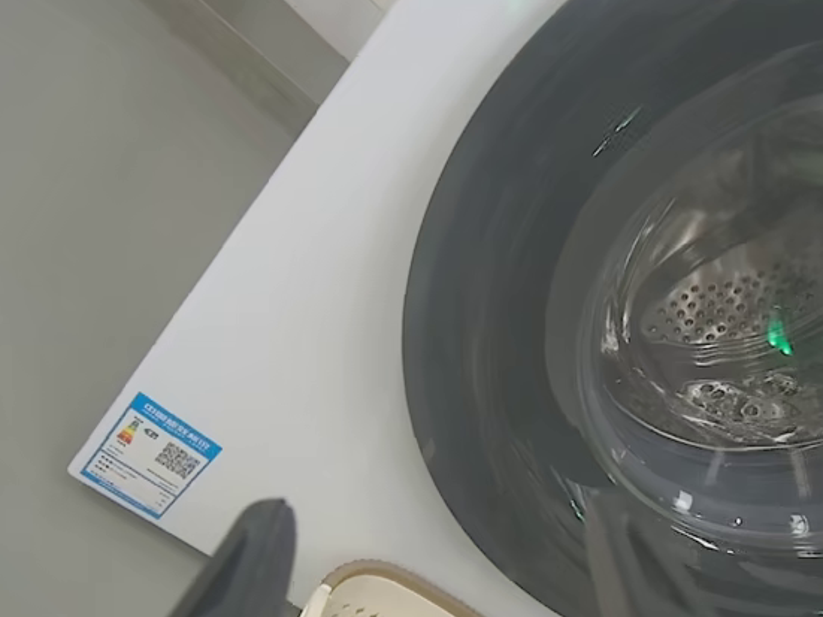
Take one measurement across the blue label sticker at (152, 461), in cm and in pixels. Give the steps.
Actual size ≈ 6.3 cm
Endpoints: (110, 432), (187, 486)
Size in the image = √((187 - 110)² + (486 - 432)²) = 94 px
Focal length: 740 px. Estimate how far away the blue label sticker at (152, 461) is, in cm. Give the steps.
Distance = focal length · actual size / size in the image = 740 · 6.3 / 94 = 49.6 cm
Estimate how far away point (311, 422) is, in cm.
47.5
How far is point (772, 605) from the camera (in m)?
0.487
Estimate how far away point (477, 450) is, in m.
0.441
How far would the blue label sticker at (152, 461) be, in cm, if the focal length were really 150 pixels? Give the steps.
Distance = focal length · actual size / size in the image = 150 · 6.3 / 94 = 10.1 cm
